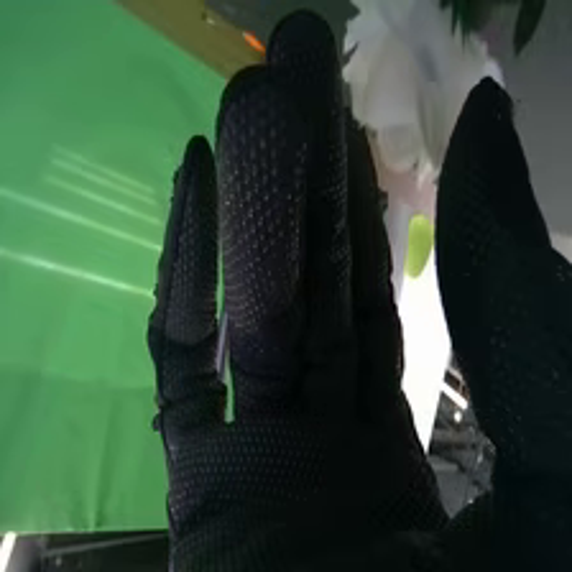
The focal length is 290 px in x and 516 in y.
Find the distance between the surface at (144, 93) and the camera. [cm] Round it. Tell me briefly.

103 cm.

How far from the camera would you say the surface at (24, 287) is (cm)? Round it. Tell me briefly.

It's 97 cm away.

Guess how far the surface at (108, 228) is from the lens. [cm] Round it. Tell me briefly.

That's 105 cm.

What's the 3D distance the surface at (144, 93) to the surface at (57, 213) (cm)? Round it. Tell me briefly.

It comes to 37 cm.

The surface at (185, 141) is how far from the camera (cm)? Round it. Tell me briefly.

Roughly 110 cm from the viewpoint.

